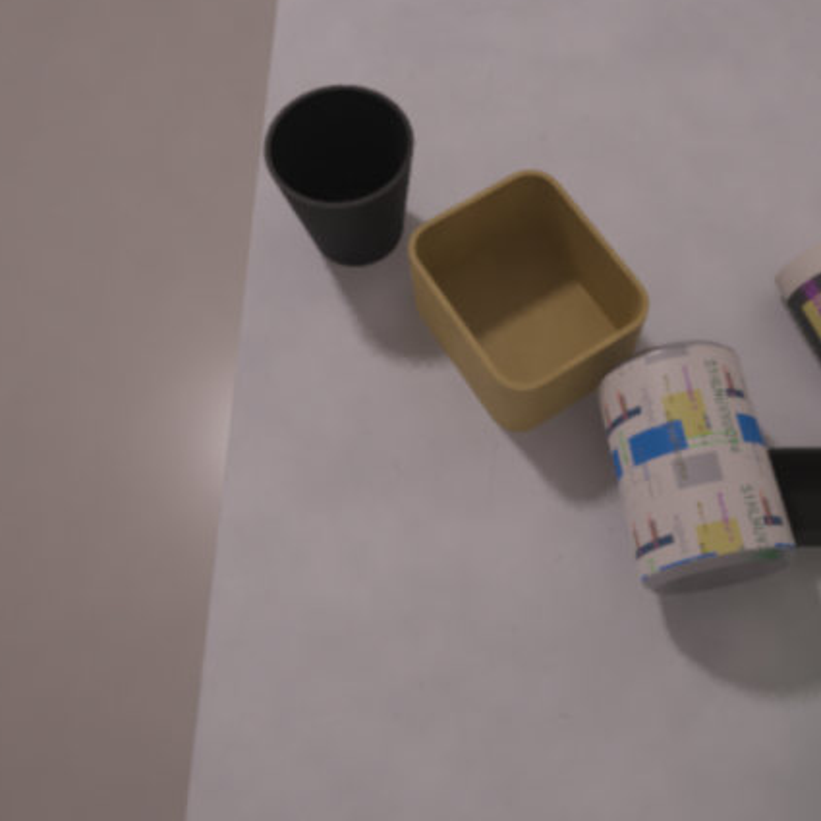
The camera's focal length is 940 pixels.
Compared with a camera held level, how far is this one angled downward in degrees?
69
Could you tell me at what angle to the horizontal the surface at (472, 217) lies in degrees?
90
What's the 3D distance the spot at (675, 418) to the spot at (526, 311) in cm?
13.1
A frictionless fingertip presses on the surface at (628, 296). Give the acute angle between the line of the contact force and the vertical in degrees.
89
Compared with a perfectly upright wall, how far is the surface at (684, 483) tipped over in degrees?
67
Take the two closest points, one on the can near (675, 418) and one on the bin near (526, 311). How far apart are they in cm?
0.6
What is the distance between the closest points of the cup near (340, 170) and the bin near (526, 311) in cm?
2.0
